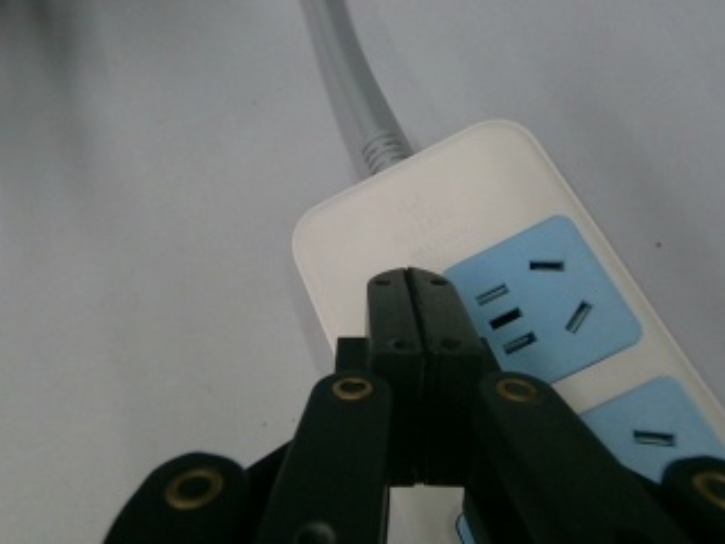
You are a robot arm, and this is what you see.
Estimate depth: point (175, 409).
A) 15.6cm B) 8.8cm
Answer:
A) 15.6cm
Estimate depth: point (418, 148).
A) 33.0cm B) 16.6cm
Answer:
B) 16.6cm
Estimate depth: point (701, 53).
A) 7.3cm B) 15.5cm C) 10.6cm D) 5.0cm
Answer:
B) 15.5cm
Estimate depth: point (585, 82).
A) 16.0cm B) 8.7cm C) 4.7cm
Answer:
A) 16.0cm
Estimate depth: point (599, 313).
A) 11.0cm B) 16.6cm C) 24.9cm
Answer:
A) 11.0cm
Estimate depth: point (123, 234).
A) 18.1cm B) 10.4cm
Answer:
A) 18.1cm
